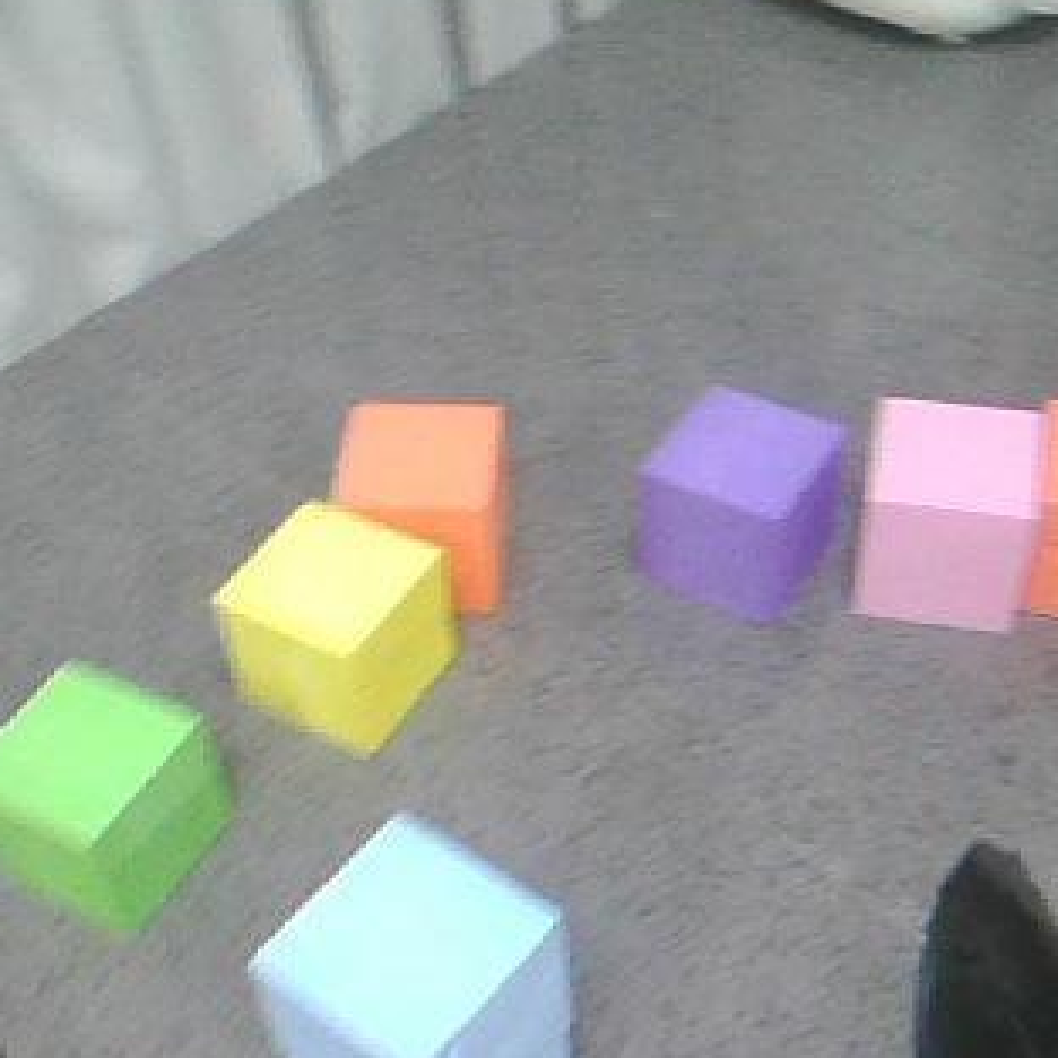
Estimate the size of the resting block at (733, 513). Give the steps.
Real span ≈ 8.1 cm
Edge pixels: (706, 597), (771, 401)
Span in pixels = √((771 − 706)² + (597 − 401)²) = 206 px
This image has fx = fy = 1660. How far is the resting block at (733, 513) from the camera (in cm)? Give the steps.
Distance = focal length × real span / span in pixels = 1660 × 8.1 / 206 = 65.3 cm
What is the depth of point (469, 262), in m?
0.836
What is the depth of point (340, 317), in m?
0.814
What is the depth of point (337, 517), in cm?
63.2
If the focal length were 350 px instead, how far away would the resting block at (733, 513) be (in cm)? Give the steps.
Distance = focal length × real span / span in pixels = 350 × 8.1 / 206 = 13.8 cm
